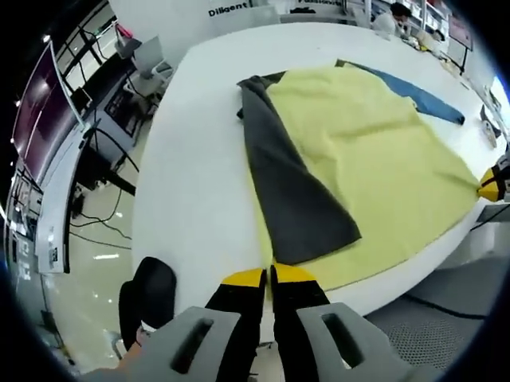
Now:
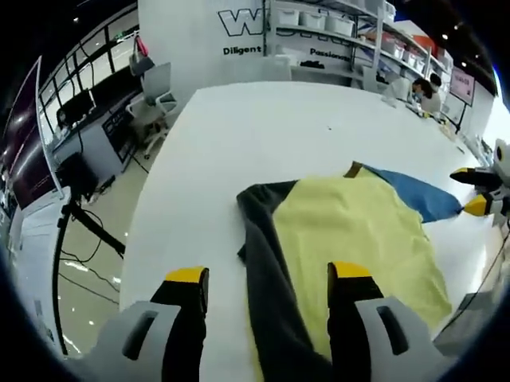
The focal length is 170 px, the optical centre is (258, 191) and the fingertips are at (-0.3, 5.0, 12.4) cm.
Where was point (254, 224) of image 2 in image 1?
[250, 93]
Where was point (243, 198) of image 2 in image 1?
[241, 84]
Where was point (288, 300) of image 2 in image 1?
[285, 139]
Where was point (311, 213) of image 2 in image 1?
[301, 88]
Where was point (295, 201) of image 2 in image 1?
[286, 82]
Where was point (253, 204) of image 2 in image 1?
[249, 84]
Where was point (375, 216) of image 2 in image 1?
[364, 93]
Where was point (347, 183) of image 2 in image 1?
[334, 71]
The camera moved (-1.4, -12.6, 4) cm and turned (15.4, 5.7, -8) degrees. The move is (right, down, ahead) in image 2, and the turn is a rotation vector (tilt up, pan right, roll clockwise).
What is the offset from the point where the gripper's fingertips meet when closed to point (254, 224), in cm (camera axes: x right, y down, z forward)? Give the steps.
Match in image 1: (250, 93)
Lens distortion: too large to triangulate
Estimated depth ≈ 21.7 cm
Right of the camera ≈ -0.6 cm
Down from the camera ≈ 4.4 cm
From the fingertips = (right, down, depth) − fingertips = (-0.6, 4.4, 21.7) − (-0.3, 5.0, 12.4) = (-0.3, -0.6, 9.3) cm
Between the fingers? no
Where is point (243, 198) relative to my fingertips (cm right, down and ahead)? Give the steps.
Match in image 1: (241, 84)
Lens distortion: too large to triangulate
Estimated depth ≈ 25.3 cm
Right of the camera = (x − centre x) × depth / focal length = (243 − 258) × 25.3 / 170 = -2.2 cm
Down from the camera = (y − centre y) × depth / focal length = (198 − 191) × 25.3 / 170 = 1.0 cm
From the fingertips = (right, down, depth) − fingertips = (-2.2, 1.0, 25.3) − (-0.3, 5.0, 12.4) = (-1.9, -4.0, 12.9) cm
Between the fingers? no
